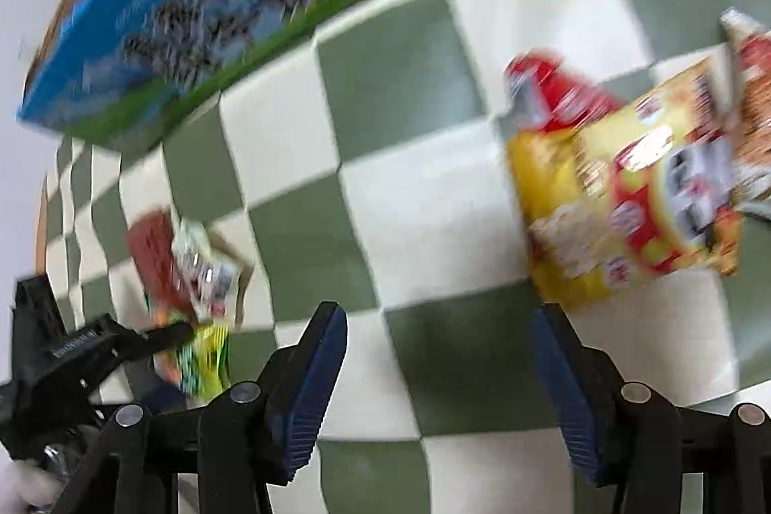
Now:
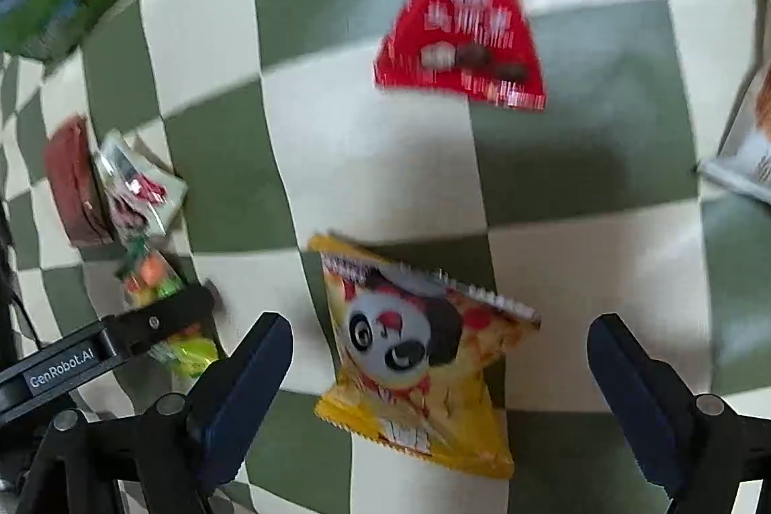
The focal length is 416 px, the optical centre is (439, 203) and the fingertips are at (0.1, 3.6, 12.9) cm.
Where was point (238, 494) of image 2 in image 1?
out of view
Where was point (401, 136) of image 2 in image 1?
[462, 207]
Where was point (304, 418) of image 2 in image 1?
[382, 467]
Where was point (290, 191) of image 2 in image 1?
[370, 263]
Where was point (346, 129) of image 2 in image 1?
[415, 208]
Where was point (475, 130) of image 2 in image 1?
[520, 195]
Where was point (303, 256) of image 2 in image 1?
[385, 314]
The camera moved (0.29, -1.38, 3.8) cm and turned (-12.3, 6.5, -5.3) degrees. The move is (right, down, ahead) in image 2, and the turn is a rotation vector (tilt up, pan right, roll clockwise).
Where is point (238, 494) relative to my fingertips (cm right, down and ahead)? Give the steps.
Match in image 1: out of view, so can't triangulate
Estimated depth: about 22.6 cm
Right of the camera: about -15.2 cm
Down from the camera: about 21.9 cm
Offset = (right, down, depth) - fingertips = (-15.2, 21.9, 22.6) - (0.1, 3.6, 12.9) = (-15.3, 18.3, 9.7) cm
Is that point where the fingertips would close? no
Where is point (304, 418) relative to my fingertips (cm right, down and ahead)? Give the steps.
Match in image 1: (382, 467)
Lens distortion: too large to triangulate
Estimated depth: about 19.3 cm
Right of the camera: about -7.3 cm
Down from the camera: about 11.6 cm
Offset = (right, down, depth) - fingertips = (-7.3, 11.6, 19.3) - (0.1, 3.6, 12.9) = (-7.4, 8.0, 6.4) cm
Is that point where the fingertips would close? no
